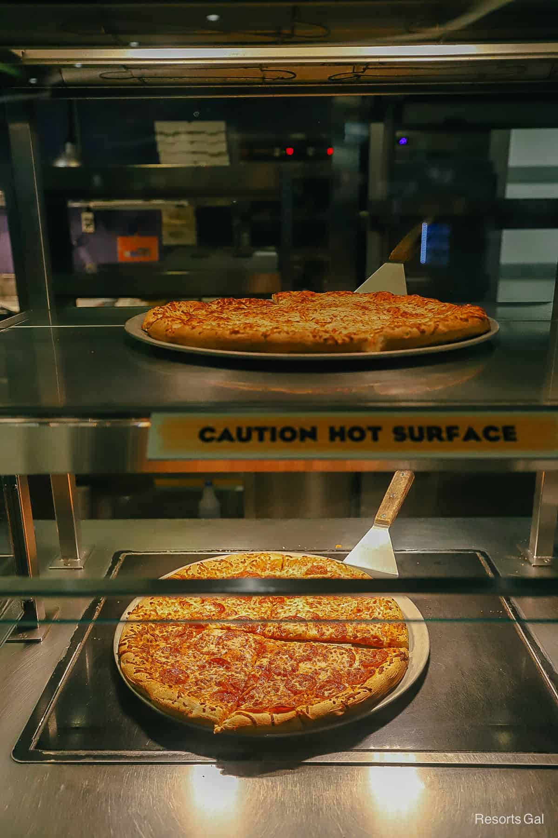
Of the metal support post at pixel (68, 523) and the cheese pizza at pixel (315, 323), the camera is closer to the cheese pizza.
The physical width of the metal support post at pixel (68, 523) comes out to 4.2 cm.
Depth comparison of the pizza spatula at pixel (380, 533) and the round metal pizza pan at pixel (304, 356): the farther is the pizza spatula.
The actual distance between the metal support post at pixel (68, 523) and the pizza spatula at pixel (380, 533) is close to 52.9 cm.
